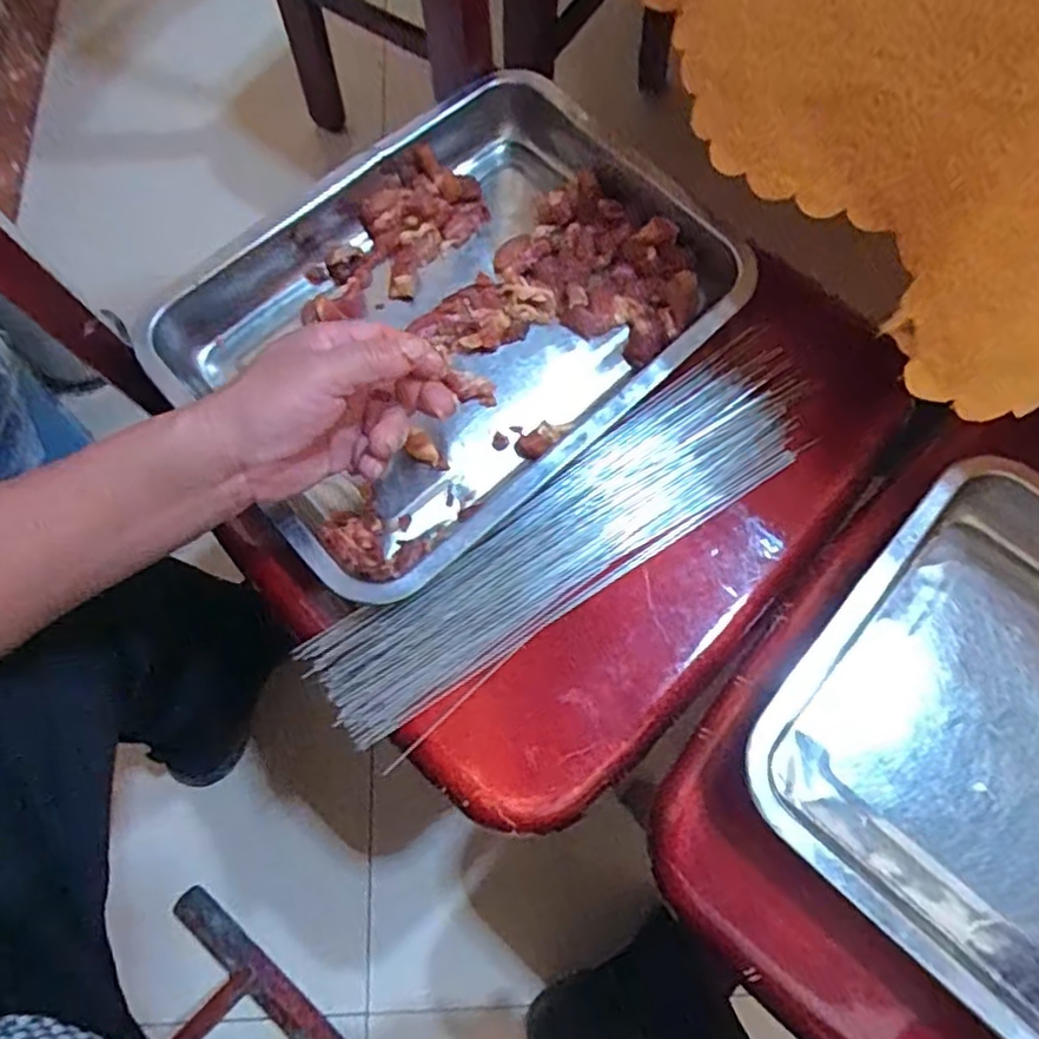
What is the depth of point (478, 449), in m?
0.453
